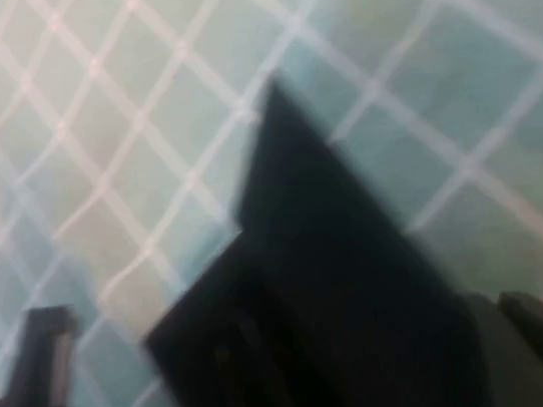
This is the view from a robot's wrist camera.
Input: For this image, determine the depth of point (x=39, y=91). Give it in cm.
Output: 36.2
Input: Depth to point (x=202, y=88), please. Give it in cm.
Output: 28.7
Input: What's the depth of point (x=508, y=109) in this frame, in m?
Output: 0.206
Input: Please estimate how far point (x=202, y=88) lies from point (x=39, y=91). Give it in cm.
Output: 12.9
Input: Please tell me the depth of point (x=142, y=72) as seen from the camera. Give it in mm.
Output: 312
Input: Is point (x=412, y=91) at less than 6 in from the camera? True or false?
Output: false
